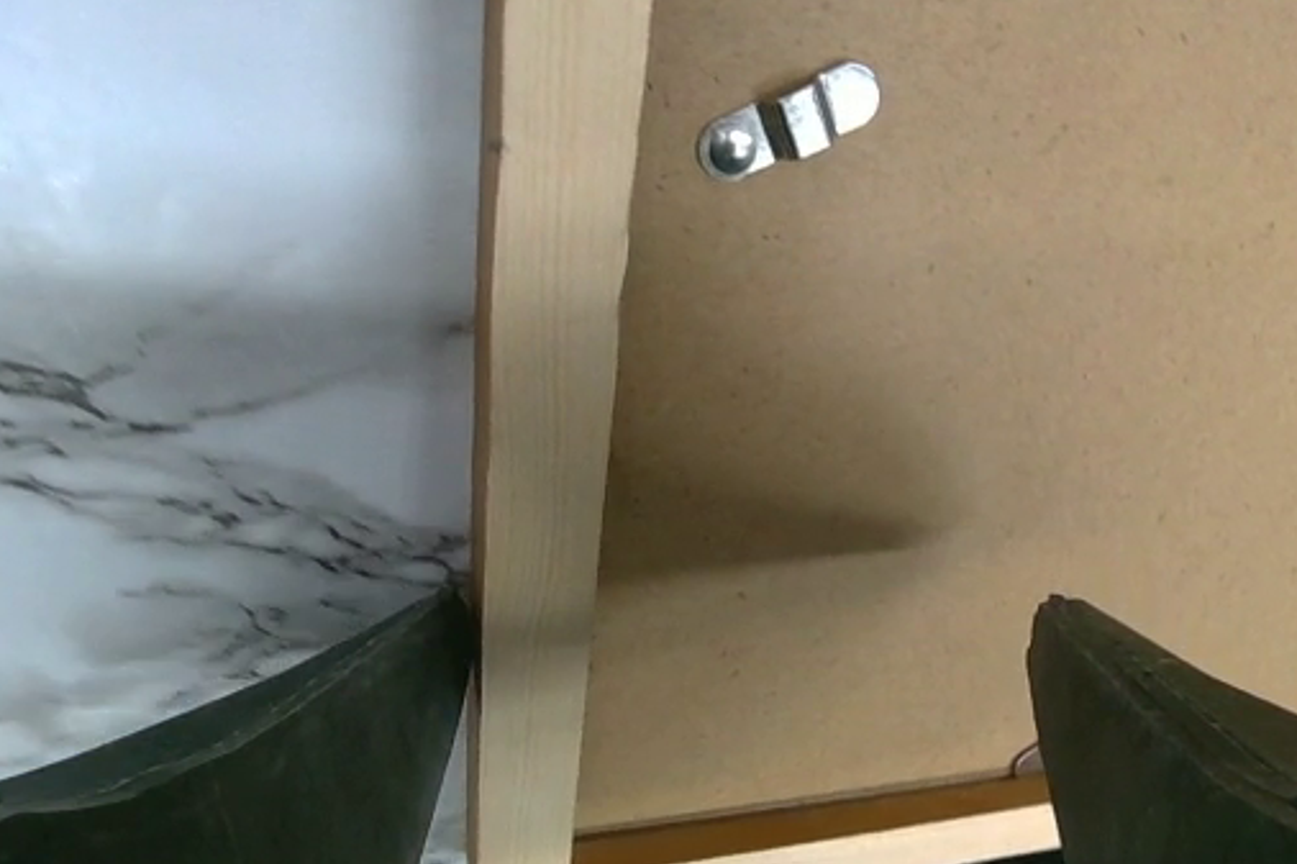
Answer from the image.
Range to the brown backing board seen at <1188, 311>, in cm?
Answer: 16.5
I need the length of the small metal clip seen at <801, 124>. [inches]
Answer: 1.0
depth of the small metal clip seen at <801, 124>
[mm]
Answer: 129
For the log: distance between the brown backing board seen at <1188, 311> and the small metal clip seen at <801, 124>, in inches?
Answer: 3.0
